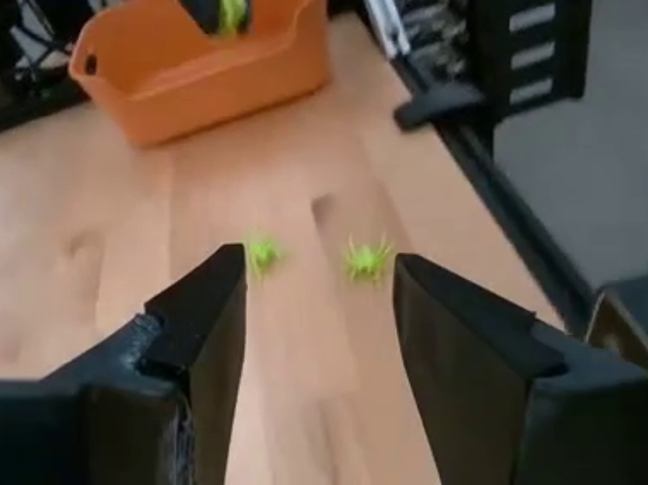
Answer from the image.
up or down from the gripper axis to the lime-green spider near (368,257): down
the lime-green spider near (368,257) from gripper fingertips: 19.3 cm
